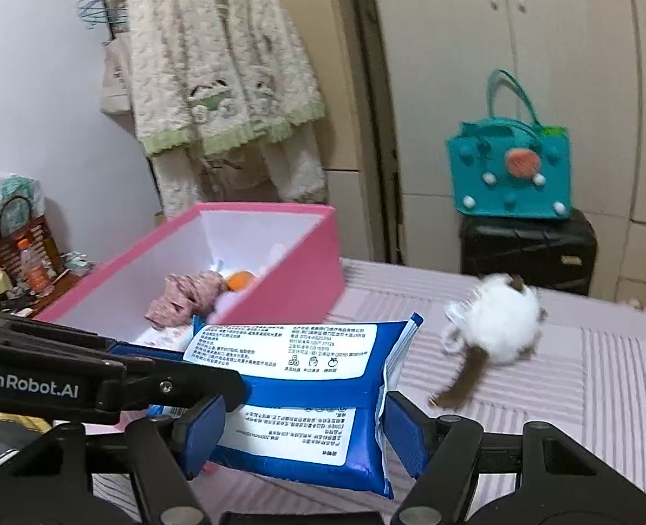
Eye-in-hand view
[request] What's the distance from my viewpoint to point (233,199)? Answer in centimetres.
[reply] 159.4cm
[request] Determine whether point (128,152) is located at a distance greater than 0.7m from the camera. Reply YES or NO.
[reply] YES
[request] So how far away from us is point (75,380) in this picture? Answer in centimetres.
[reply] 9.3cm
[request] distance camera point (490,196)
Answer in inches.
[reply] 35.4in
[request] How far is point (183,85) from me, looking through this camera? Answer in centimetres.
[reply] 89.5cm
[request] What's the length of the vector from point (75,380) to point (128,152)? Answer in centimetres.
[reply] 158.5cm
